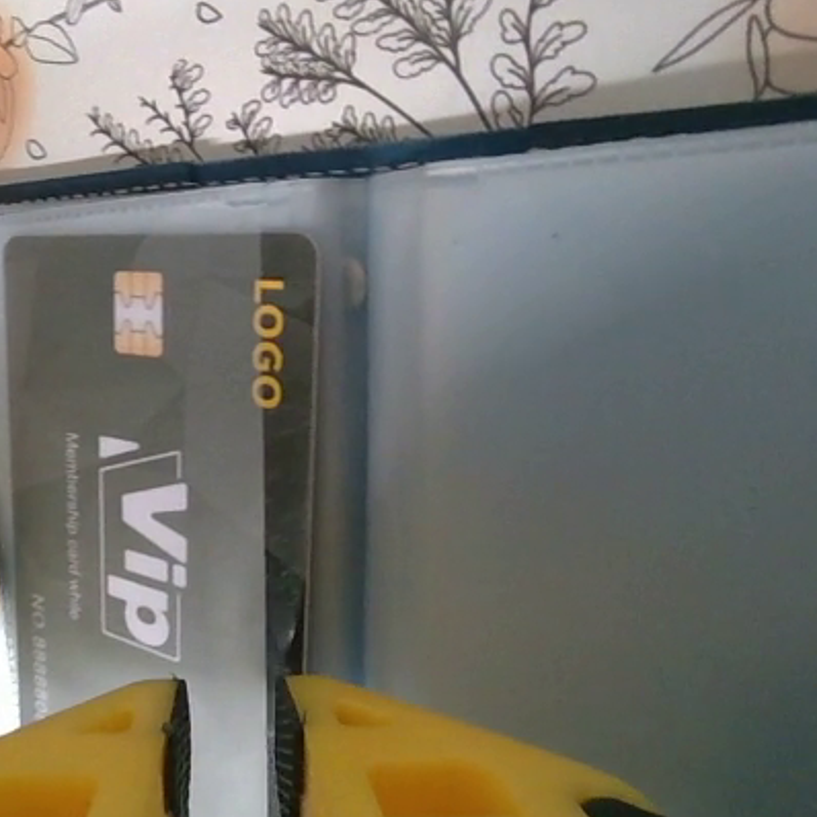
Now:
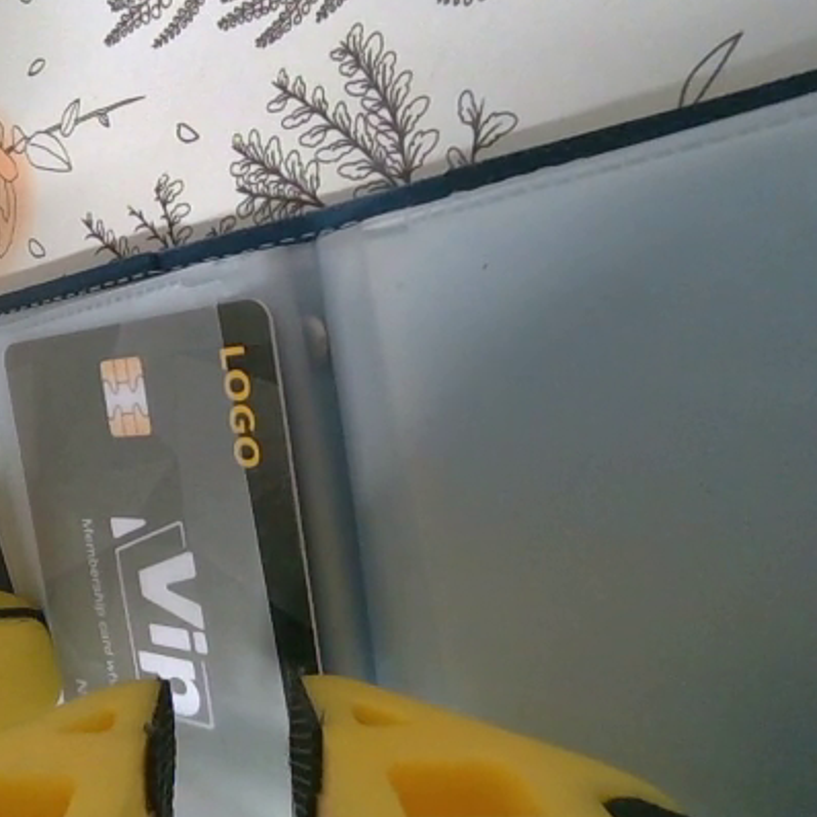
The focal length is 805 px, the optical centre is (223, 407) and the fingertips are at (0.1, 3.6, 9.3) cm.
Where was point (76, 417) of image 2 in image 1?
[78, 326]
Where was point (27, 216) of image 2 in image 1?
[27, 115]
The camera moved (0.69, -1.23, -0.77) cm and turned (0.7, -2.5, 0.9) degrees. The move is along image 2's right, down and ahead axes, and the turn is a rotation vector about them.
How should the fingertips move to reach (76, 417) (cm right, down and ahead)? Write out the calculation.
Same point in image 1: (78, 326)
Lens distortion: small
Corrected for the turn = (78, 326) rotated by (-0.7, 2.5, -0.9) degrees = (113, 338)
Disparity in y = 338 − 417 = -79 px
Pixels from centre = 338 − 407 = -69 px
Depth = (focal length × move down − pixels from centre × move ahead) ÷ disparity = (805 × (-1.23) − (-69) × (-0.77)) ÷ (-79) = (-990.15 − 53.13) ÷ (-79) = -1043.28 ÷ (-79) = 13.2 cm
Right of the camera = (x − centre x) × depth ÷ focal length = (76 − 223) × 13.2 ÷ 805 = -2.4 cm
Down from the camera = (y − centre y) × depth ÷ focal length = (417 − 407) × 13.2 ÷ 805 = 0.2 cm
From the fingertips = (right, down, depth) − fingertips = (-2.4, 0.2, 13.2) − (0.1, 3.6, 9.3) = (-2.5, -3.4, 3.9) cm
Between the fingers? no
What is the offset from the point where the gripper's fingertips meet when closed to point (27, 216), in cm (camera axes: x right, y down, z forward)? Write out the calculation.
Same point in image 1: (27, 115)
Lens distortion: small
Corrected for the turn = (27, 115) rotated by (-0.7, 2.5, -0.9) degrees = (60, 132)
Disparity in y = 132 − 216 = -84 px
Pixels from centre = 132 − 407 = -275 px
Depth = (focal length × move down − pixels from centre × move ahead) ÷ disparity = (805 × (-1.23) − (-275) × (-0.77)) ÷ (-84) = (-990.15 − 211.75) ÷ (-84) = -1201.9 ÷ (-84) = 14.3 cm
Right of the camera = (x − centre x) × depth ÷ focal length = (27 − 223) × 14.3 ÷ 805 = -3.5 cm
Down from the camera = (y − centre y) × depth ÷ focal length = (216 − 407) × 14.3 ÷ 805 = -3.4 cm
From the fingertips = (right, down, depth) − fingertips = (-3.5, -3.4, 14.3) − (0.1, 3.6, 9.3) = (-3.6, -7.0, 5.0) cm
Between the fingers? no
